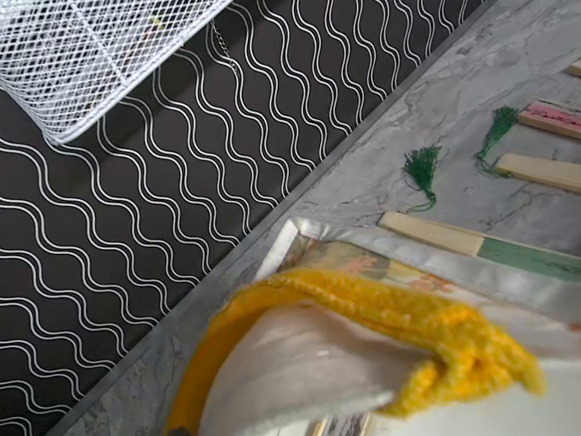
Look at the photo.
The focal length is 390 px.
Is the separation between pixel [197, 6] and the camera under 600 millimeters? yes
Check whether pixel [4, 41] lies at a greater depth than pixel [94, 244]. no
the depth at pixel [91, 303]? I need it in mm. Close to 450 millimeters.
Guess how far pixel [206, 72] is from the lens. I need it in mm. It's roughly 431 millimeters from the lens.
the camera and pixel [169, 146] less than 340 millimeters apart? no
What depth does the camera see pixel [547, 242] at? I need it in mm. Maybe 420 millimeters.
